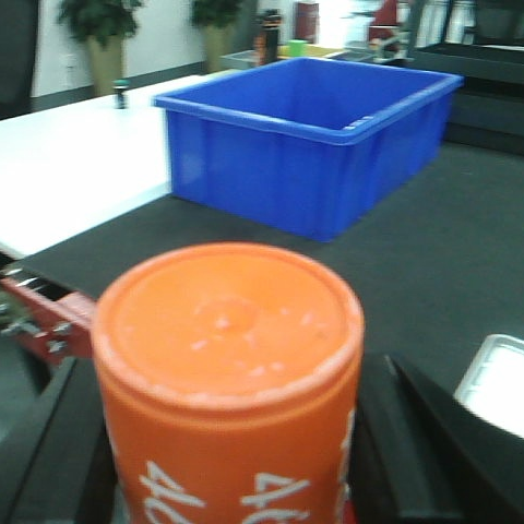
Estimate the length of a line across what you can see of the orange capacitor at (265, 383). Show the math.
Actual size ≈ 4.1 cm
Endpoints: (99, 383), (358, 383)
Size in the image = 358 - 99 = 259 px
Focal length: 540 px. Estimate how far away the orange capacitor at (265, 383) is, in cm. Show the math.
Distance = focal length · actual size / size in the image = 540 · 4.1 / 259 = 8.5 cm
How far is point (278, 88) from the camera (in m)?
1.118
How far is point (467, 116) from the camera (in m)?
1.162
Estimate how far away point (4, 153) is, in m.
1.232
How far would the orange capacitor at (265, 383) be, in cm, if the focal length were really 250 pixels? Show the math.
Distance = focal length · actual size / size in the image = 250 · 4.1 / 259 = 4.0 cm
